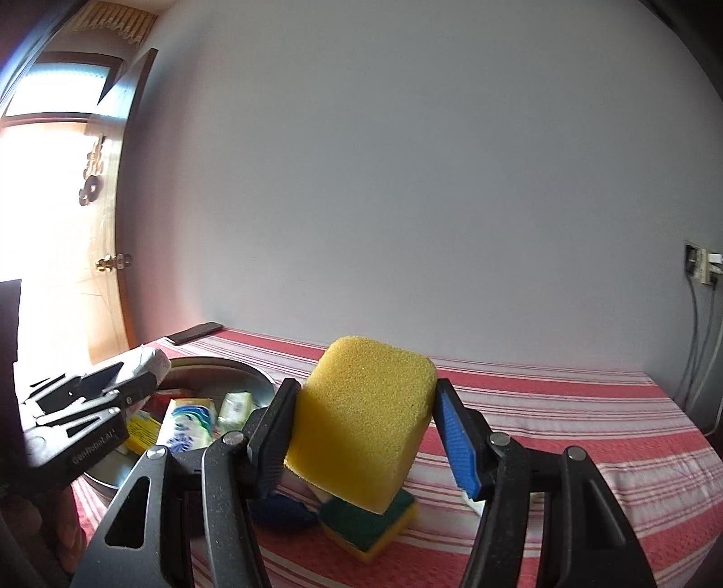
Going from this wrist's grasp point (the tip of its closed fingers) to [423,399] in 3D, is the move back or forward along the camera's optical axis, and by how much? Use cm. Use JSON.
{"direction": "back", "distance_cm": 2.7}

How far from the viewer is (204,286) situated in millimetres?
688

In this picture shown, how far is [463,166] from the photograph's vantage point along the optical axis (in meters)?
0.420

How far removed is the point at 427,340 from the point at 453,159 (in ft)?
1.115

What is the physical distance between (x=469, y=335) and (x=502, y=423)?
0.691 ft

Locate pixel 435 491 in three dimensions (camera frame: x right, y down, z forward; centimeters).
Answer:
(6.6, 16.7, 21.4)

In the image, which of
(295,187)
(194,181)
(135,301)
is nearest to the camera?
(295,187)

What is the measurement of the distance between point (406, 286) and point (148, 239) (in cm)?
91.4

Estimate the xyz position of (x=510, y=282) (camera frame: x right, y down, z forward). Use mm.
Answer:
(257, -50, 444)

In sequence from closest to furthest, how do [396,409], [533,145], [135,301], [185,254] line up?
[396,409]
[533,145]
[185,254]
[135,301]

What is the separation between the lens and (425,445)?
0.283 meters

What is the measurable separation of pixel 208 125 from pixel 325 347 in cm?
70.7

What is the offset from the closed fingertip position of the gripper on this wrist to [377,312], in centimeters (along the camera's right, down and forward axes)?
(2.2, -3.4, 41.2)

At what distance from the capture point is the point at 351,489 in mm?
89

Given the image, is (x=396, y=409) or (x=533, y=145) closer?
(x=396, y=409)

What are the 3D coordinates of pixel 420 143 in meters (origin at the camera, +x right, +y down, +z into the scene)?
(0.099, -0.305, 0.433)

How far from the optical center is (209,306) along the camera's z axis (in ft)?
2.289

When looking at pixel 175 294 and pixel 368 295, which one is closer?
pixel 368 295

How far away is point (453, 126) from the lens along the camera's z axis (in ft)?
1.323

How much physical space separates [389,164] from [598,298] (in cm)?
47.0

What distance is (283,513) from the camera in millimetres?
164

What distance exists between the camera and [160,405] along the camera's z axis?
0.276 metres

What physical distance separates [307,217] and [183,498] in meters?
0.549

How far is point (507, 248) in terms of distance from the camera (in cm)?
43.2

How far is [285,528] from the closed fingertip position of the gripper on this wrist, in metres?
0.147

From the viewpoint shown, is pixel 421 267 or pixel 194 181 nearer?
pixel 421 267

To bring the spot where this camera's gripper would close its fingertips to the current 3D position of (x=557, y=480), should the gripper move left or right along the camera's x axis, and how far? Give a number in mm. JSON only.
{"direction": "right", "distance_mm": 55}
